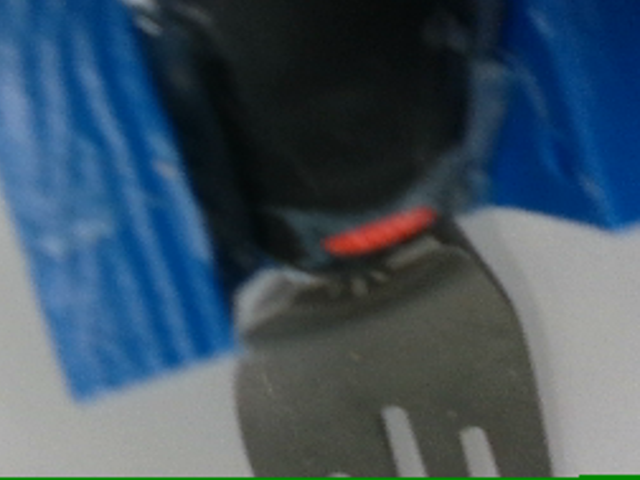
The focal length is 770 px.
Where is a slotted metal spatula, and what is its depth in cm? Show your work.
Pixel: (387, 369)
Endpoints: (252, 350), (526, 350)
Apparent size = 526 − 252 = 274 px
Physical size ≈ 3.9 cm
Depth = focal length × physical size ÷ apparent size = 770 × 3.9 ÷ 274 = 11.0 cm
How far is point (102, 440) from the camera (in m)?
0.110
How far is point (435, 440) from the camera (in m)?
0.112
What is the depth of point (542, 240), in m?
0.107
